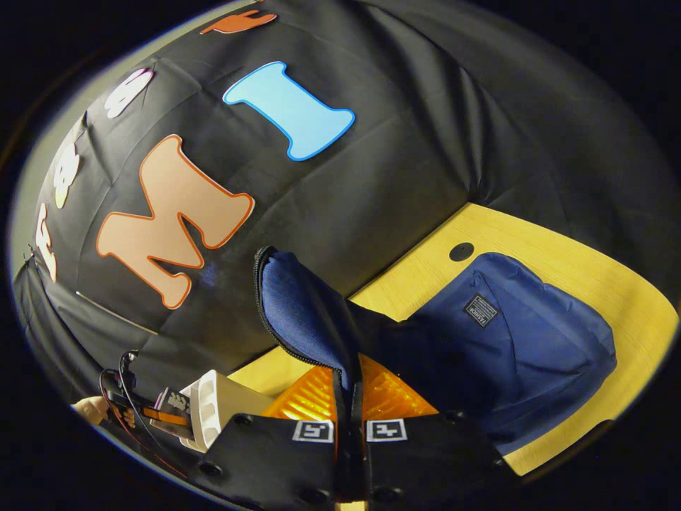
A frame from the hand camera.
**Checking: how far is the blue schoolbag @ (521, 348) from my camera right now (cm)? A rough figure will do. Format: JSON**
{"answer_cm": 19}

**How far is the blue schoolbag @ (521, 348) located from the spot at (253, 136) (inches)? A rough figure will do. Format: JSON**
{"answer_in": 24}

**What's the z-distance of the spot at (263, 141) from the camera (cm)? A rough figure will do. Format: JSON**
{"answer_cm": 40}

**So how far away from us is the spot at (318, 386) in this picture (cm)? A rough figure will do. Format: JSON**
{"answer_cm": 9}

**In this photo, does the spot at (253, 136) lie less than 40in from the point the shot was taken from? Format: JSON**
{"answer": true}

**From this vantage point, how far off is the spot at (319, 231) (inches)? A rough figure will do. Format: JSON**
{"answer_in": 20}

